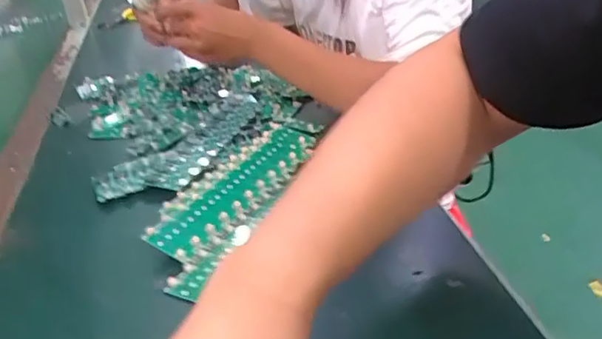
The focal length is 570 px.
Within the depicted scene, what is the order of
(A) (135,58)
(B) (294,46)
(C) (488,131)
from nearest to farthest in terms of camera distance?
(C) (488,131)
(B) (294,46)
(A) (135,58)

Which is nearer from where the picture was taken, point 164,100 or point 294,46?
point 294,46

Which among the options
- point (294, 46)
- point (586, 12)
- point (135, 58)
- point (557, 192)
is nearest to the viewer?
point (586, 12)

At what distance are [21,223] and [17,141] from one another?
0.18 metres

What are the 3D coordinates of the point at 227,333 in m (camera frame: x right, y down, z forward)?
(-0.031, 0.070, 0.244)

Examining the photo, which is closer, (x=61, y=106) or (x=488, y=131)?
(x=488, y=131)

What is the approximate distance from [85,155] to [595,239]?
1142mm

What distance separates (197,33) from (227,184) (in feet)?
0.65

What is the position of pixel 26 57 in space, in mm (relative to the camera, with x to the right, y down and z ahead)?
(-547, -223, 1141)

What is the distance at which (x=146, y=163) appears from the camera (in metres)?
0.59

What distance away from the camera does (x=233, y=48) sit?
64.0 cm

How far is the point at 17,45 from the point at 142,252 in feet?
2.67

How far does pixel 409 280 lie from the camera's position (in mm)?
436

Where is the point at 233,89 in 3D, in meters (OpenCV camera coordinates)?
(-0.083, -0.098, 0.703)

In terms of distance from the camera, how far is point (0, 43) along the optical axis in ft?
3.62

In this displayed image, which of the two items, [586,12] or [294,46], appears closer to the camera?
[586,12]

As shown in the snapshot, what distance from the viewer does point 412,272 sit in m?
0.43

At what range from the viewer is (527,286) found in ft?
4.28

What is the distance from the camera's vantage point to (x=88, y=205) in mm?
548

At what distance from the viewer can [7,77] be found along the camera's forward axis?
117.3cm

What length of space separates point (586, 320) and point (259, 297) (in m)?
1.28

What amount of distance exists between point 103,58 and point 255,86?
40.6 centimetres

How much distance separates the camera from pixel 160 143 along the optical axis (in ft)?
2.09
